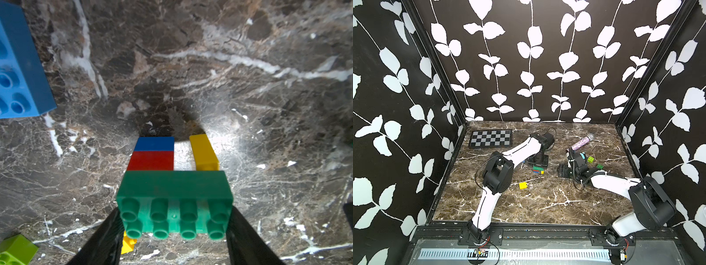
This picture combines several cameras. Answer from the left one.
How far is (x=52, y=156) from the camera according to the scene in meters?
0.137

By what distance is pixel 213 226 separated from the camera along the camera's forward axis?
8.5 centimetres

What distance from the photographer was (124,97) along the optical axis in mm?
117

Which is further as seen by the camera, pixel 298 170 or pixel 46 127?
pixel 298 170

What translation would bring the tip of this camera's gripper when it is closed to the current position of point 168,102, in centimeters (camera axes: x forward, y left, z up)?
(2.4, 0.4, 7.1)

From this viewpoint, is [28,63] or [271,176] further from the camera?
[271,176]

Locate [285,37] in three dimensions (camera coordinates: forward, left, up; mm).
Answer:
(105, -76, 62)

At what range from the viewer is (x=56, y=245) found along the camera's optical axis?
7.57 inches

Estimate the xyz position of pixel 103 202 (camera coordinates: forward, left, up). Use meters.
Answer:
(0.163, 0.081, -0.072)

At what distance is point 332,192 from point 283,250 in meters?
0.102

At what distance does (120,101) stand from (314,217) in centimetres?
24.9

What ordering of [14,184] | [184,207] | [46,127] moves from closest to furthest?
1. [184,207]
2. [46,127]
3. [14,184]

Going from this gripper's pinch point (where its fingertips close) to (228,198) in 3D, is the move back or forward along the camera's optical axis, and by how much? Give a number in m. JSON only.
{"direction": "back", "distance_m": 0.018}

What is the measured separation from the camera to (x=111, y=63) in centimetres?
10.7

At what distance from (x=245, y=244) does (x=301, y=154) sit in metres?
0.120

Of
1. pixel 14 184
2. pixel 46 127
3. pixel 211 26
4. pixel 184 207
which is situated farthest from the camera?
pixel 14 184

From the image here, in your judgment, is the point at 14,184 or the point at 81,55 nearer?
the point at 81,55

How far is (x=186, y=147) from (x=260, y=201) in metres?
0.108

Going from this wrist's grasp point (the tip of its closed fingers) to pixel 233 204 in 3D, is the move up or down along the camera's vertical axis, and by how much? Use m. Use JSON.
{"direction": "down", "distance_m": 0.028}

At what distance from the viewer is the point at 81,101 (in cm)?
11.7

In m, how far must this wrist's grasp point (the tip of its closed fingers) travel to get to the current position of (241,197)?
0.103

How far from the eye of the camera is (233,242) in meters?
0.084

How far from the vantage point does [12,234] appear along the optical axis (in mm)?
182

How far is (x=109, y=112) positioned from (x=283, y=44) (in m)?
0.139

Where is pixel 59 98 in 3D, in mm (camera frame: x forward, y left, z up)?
(115, 94, 25)

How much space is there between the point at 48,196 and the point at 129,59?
0.163 meters

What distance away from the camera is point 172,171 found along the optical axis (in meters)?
0.094
